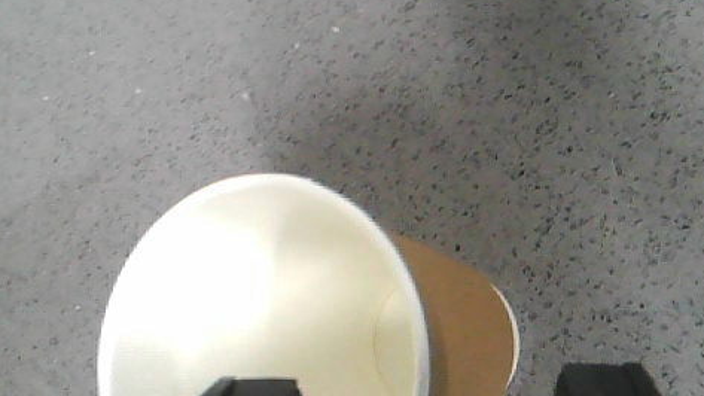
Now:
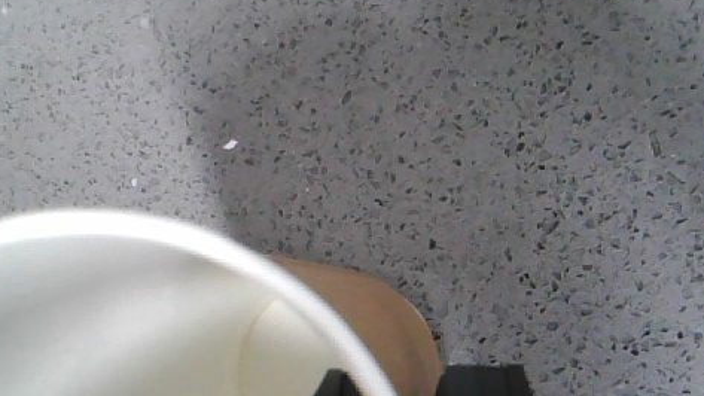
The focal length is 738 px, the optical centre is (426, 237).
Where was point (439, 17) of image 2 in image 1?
[461, 83]
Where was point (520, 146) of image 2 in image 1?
[521, 172]
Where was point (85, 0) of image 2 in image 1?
[200, 82]
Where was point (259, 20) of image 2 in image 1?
[331, 90]
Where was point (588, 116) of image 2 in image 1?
[570, 149]
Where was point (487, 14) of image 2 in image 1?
[496, 80]
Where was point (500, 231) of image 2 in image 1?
[508, 235]
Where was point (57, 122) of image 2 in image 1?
[175, 172]
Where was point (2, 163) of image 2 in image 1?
[130, 204]
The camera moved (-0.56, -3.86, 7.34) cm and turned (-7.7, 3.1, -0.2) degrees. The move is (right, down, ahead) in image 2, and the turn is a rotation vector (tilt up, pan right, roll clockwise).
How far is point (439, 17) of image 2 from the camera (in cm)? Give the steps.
Same point in image 1: (461, 83)
Lens distortion: small
Without the rotation = (461, 83) rotated by (7.7, -3.1, 0.2) degrees = (422, -24)
Disparity in y = -24 - 17 = -41 px
Pixels from centre = -24 - 237 = -261 px
Depth = (focal length * move down - pixels from centre * move ahead) / disparity = (738 * (-3.86) - (-261) * 7.34) / (-41) = (-2848.68 - (-1915.74)) / (-41) = -932.94 / (-41) = 22.8 cm
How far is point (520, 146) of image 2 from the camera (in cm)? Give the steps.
Same point in image 1: (521, 172)
Lens distortion: small
Without the rotation = (521, 172) rotated by (7.7, -3.1, 0.2) degrees = (483, 71)
Disparity in y = 71 - 146 = -75 px
Pixels from centre = 71 - 237 = -166 px
Depth = (focal length * move down - pixels from centre * move ahead) / disparity = (738 * (-3.86) - (-166) * 7.34) / (-75) = (-2848.68 - (-1218.44)) / (-75) = -1630.24 / (-75) = 21.7 cm
